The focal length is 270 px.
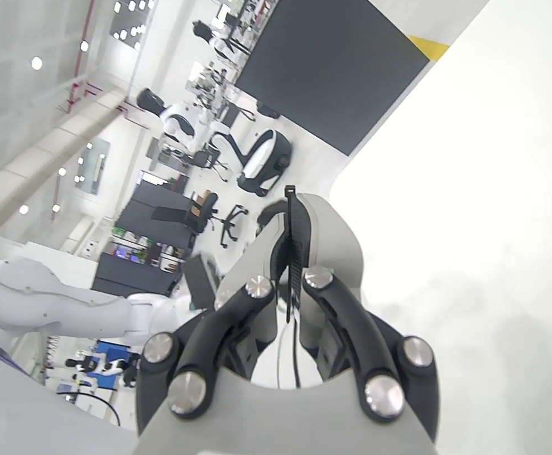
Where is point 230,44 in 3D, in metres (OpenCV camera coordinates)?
(-0.616, -2.589, 3.595)

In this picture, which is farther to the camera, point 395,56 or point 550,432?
point 395,56

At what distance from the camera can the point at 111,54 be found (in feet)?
18.168

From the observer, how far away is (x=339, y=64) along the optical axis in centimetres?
137.3

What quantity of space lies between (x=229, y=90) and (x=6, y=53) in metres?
3.335

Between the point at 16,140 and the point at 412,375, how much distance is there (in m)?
6.470

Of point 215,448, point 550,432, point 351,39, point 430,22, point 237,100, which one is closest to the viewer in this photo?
point 215,448

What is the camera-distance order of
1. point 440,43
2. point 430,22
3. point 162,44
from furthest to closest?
point 162,44 → point 430,22 → point 440,43

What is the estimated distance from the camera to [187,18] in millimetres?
5201

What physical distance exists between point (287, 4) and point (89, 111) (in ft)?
19.885

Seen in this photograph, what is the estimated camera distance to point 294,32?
4.148ft

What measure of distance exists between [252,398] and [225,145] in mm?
3174

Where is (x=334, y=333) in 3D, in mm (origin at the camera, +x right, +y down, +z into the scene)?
(18, 32, 82)

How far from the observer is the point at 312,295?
0.087 m

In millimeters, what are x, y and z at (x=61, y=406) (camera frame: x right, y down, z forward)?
(-284, 237, 348)

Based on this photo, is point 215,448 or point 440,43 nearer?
point 215,448

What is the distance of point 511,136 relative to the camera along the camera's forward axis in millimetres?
311

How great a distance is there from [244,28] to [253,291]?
14.337 ft

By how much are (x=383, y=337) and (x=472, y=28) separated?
58.6cm

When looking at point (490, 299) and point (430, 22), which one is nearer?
point (490, 299)

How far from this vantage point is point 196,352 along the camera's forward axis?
7.0 centimetres

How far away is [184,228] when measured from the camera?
150.52 inches

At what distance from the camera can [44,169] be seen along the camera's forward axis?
451.2 cm
